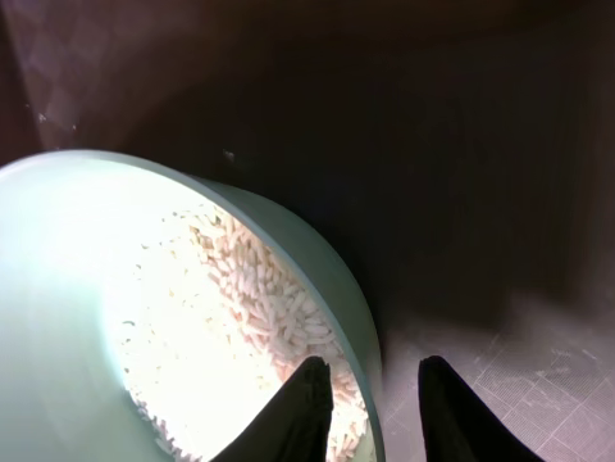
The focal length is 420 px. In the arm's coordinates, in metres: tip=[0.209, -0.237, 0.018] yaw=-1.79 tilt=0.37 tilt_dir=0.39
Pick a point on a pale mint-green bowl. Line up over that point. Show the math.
Pale mint-green bowl: at (54, 216)
Spot straight below the gripper: (386, 335)
Gap right in the picture: about -0.086 m
Gap up in the picture: about 0.035 m
Picture right, in the arm's axes = (cos(yaw), sin(yaw)) = (cos(-1.79), sin(-1.79)) = (-0.217, -0.976)
Picture up, in the arm's axes = (-sin(yaw), cos(yaw)) = (0.976, -0.217)
Move = gap right * picture right + gap up * picture up = -0.086 * (-0.217, -0.976) + 0.035 * (0.976, -0.217) = (0.053, 0.076) m
New position = tip + move = (0.209, -0.237) + (0.053, 0.076) = (0.262, -0.161) m
Length of the move = sqrt(0.053^2 + 0.076^2) = 0.093 m
Lined up already (within 0.02 m)? 0.093 >= 0.02, so no
